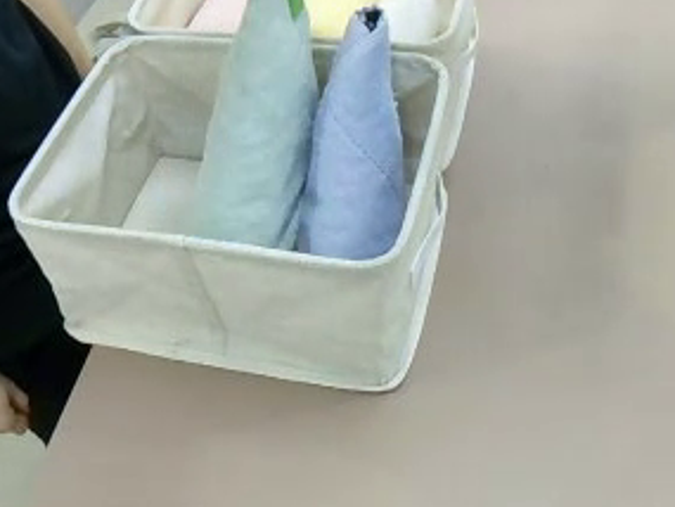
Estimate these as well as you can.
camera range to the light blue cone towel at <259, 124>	23.5 in
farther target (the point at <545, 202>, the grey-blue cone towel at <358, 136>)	The point at <545, 202>
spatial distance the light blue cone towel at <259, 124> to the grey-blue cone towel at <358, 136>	2.8 in
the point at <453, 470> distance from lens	22.7 in
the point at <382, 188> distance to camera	23.8 in
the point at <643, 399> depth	23.8 in
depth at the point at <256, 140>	23.7 in
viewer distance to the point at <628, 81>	33.0 in
